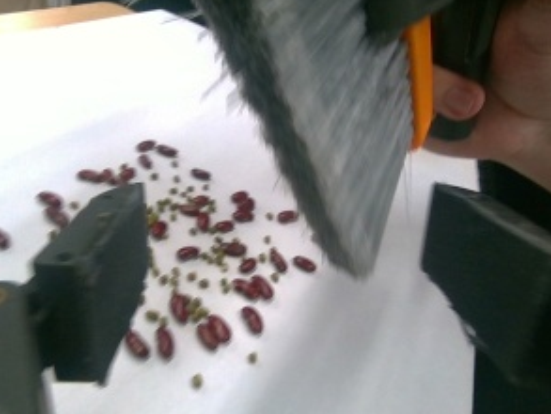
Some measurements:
Would you say the surface at (440, 226) or the surface at (531, 53) is farther from the camera? the surface at (531, 53)
How far away does the surface at (211, 85) sit from the point where this was shot (inches)? about 17.3 inches
The surface at (89, 411) is less than 3 inches from camera, true? Reply YES or NO. NO
